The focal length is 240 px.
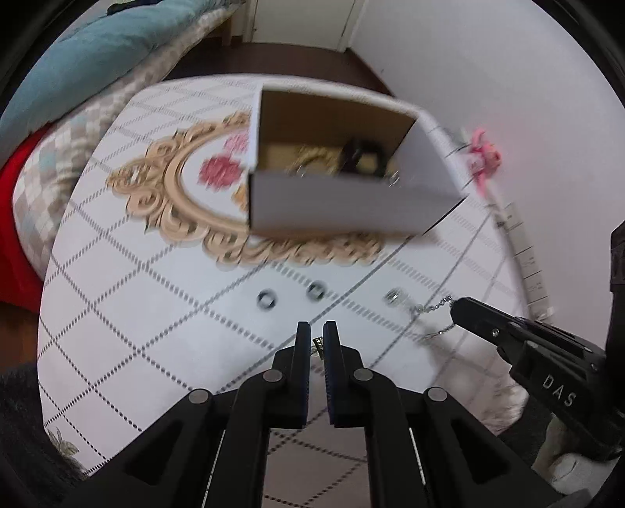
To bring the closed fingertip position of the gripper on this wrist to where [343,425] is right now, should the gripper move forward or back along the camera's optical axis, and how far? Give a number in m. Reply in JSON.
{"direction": "back", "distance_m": 0.064}

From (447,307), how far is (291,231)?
0.165m

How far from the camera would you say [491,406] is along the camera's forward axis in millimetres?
177

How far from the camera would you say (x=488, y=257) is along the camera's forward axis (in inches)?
9.99

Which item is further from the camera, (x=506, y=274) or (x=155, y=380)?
(x=506, y=274)

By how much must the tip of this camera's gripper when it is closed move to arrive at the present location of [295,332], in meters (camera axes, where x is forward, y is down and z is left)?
(0.038, 0.013, 0.014)

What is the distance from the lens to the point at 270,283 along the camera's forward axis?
17.8cm

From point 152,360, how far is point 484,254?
0.367m

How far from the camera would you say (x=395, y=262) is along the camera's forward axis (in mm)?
212

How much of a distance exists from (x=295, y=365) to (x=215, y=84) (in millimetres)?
392

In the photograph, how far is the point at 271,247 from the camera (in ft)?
0.622

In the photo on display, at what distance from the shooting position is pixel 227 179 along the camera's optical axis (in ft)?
0.671

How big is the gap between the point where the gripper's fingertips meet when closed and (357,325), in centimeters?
6.2

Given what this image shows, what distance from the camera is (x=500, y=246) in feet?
0.889

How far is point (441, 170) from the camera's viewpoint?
0.193 metres

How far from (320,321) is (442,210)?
0.145 metres

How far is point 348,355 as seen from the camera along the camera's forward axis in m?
0.092

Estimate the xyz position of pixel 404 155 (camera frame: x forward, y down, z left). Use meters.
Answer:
(0.248, -0.130, -0.106)

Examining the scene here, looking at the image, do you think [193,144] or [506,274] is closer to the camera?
[193,144]

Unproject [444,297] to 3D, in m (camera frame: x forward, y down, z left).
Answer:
(0.211, 0.032, -0.128)

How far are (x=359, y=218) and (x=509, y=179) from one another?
80.0cm

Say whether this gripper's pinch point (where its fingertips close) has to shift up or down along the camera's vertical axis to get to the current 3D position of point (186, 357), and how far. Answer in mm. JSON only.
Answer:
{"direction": "down", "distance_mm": 30}

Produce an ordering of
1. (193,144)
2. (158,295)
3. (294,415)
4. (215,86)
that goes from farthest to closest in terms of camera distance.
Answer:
(215,86) → (193,144) → (158,295) → (294,415)

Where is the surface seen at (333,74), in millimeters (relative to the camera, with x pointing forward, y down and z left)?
(1244, -1297, -130)

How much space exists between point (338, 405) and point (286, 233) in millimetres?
150

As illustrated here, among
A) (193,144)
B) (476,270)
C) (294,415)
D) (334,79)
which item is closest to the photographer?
(294,415)

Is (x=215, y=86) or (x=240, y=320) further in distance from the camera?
(x=215, y=86)
